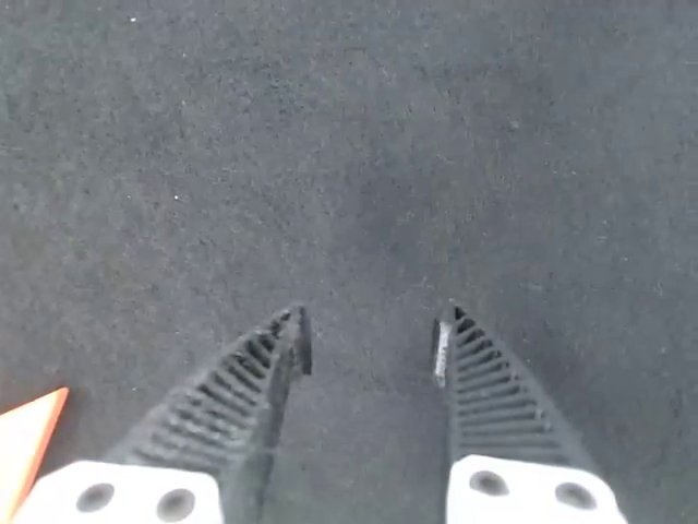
- the orange parallelogram at column 28, row 438 distance from viewpoint: 15.8 centimetres
- d(the orange parallelogram at column 28, row 438, the spot at column 81, row 336): 3.5 centimetres
- the spot at column 528, row 444 vs the spot at column 81, row 336 closest: the spot at column 528, row 444
